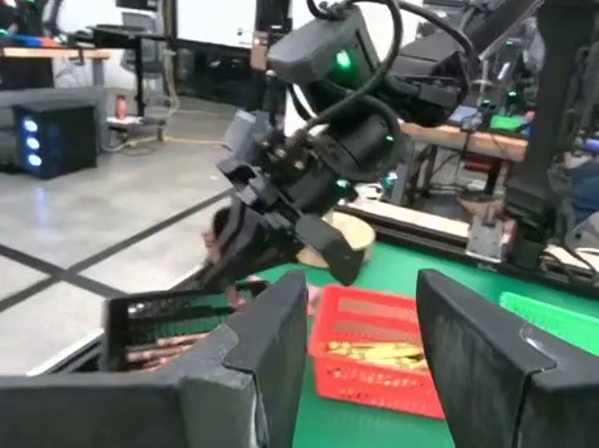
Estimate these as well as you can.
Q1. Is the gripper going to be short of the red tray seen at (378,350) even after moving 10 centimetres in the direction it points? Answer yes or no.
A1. yes

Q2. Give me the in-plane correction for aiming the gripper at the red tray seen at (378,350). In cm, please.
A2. right: 4.5; down: 21.5

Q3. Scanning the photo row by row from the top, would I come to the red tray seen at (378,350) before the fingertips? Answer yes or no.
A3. no

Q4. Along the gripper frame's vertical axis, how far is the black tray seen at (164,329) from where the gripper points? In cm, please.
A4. down: 18.0

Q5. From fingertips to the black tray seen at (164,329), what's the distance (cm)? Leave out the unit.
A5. 34.1

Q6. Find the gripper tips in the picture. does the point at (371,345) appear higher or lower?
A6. lower

